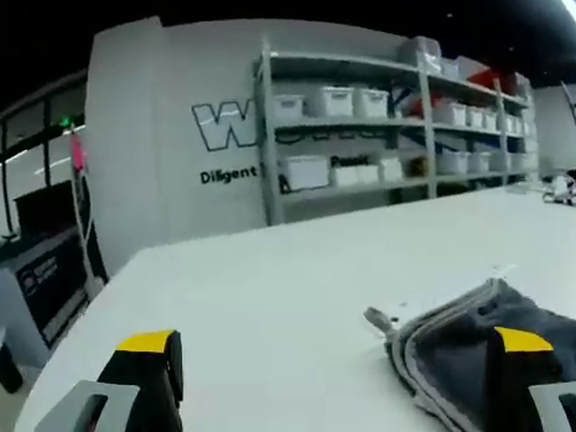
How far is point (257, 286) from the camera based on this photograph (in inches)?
17.08

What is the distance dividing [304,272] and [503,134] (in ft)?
11.743

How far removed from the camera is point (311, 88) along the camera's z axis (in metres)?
2.455

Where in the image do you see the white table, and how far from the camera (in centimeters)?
(278, 281), 44.1 centimeters

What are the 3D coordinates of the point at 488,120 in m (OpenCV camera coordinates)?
(2.462, -1.238, 2.432)

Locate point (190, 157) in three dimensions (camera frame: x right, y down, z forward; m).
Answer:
(-0.924, -0.533, 2.297)

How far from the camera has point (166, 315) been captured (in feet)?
1.171

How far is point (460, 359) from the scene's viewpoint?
152mm

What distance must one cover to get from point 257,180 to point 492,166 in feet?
10.135

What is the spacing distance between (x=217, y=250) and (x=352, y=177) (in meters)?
1.899

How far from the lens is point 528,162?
301.3 centimetres

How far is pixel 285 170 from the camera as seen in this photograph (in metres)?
2.244

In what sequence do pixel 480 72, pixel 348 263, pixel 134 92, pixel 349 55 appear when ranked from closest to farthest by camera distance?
1. pixel 348 263
2. pixel 134 92
3. pixel 349 55
4. pixel 480 72

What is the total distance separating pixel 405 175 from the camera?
9.343 feet

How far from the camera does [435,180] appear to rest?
231.6 centimetres

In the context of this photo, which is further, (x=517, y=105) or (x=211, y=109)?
(x=517, y=105)

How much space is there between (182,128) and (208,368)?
239.4cm

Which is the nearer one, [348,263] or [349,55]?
[348,263]
